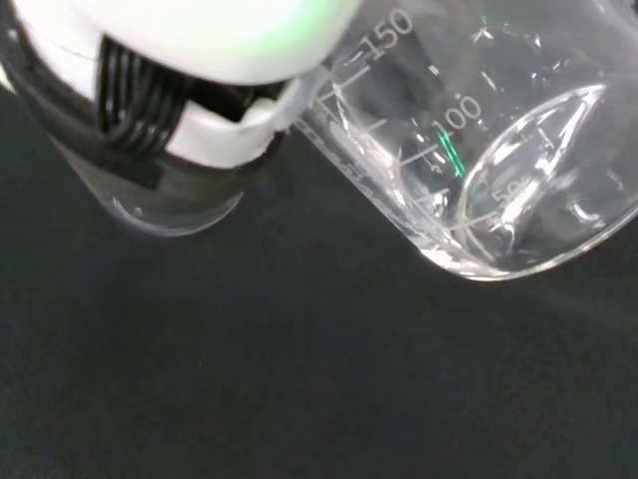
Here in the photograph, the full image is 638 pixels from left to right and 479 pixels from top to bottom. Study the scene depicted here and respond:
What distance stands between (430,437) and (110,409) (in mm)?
116

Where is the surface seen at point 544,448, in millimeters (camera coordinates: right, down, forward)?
(81, 75, 223)

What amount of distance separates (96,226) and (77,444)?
0.08m

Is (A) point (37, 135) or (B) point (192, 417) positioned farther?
(A) point (37, 135)

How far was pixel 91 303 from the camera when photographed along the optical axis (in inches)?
9.23

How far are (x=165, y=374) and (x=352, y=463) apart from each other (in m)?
0.07

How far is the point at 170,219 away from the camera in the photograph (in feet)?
0.80

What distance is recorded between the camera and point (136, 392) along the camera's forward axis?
0.22m

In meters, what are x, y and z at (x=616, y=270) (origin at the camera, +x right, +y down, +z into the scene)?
(0.119, 0.012, 0.248)

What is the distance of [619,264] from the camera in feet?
0.82

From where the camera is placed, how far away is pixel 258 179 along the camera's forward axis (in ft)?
0.84

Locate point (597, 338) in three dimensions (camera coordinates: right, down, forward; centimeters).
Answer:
(10.7, 3.8, 23.8)

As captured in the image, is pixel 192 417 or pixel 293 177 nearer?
pixel 192 417

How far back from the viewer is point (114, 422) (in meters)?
0.22

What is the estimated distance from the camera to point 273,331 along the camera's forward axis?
233 millimetres

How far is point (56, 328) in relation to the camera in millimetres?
230

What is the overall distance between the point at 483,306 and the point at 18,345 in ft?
0.58

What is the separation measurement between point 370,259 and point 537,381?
0.08 m

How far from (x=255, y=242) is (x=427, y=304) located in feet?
0.24

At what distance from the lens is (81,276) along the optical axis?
0.24 m
